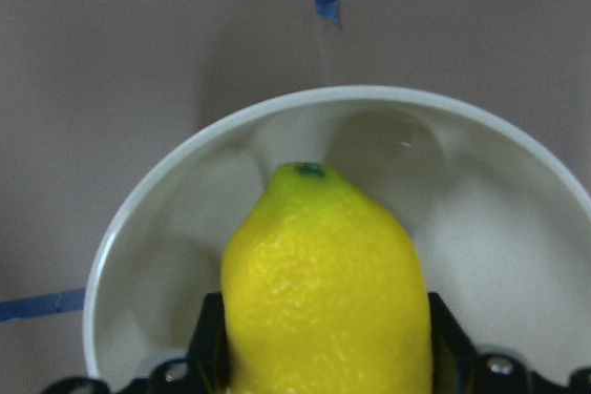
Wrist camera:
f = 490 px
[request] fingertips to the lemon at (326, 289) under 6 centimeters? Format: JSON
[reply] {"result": true}
